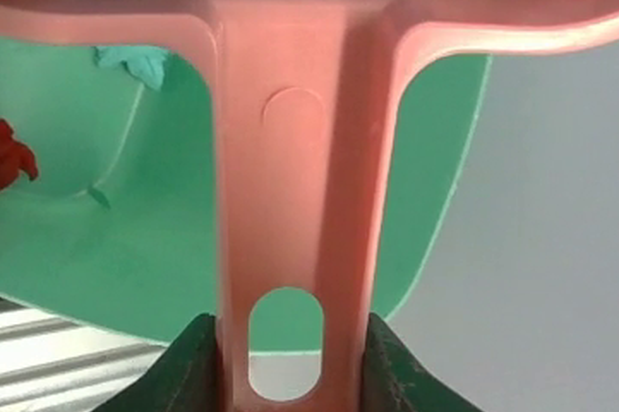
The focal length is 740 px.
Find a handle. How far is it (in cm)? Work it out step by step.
Position in the image: (307, 86)
Endpoints: (220, 244), (376, 244)
Size in the image = 376 − 220 = 156 px
Physical size ≈ 2.4 cm
Depth = focal length × physical size ÷ size in the image = 740 × 2.4 ÷ 156 = 11.4 cm
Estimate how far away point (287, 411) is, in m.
0.133
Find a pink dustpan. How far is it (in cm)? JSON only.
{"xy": [307, 35], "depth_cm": 10.2}
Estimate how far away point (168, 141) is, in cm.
45.8
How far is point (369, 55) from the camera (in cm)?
10.4
